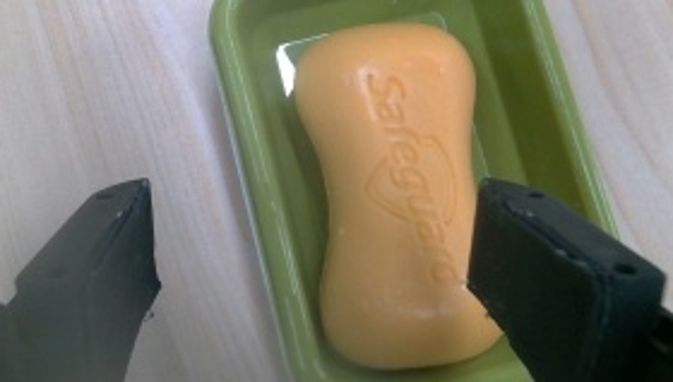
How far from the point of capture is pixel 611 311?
0.071 m

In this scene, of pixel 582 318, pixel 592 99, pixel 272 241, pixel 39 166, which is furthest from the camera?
pixel 592 99

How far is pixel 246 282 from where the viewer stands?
0.165 metres

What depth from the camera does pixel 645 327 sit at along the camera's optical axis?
7.3cm

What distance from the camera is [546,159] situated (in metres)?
0.164

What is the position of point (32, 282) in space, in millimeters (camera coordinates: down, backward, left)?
(12, -64, 40)

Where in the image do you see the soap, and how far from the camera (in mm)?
(385, 183), 134 mm

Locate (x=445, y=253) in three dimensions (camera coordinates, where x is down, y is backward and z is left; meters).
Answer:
(0.015, -0.133, -0.026)

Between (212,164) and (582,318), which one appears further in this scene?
(212,164)

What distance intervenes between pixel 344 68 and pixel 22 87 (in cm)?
10.8

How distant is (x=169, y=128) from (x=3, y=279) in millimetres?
71

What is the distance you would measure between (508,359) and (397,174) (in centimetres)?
5.6

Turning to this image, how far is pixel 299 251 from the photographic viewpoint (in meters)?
0.154

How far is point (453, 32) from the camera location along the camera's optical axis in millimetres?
176

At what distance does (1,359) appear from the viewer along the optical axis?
54 mm

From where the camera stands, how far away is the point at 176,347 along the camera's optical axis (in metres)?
0.159

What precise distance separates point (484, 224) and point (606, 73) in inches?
5.02

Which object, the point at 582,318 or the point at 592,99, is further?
the point at 592,99
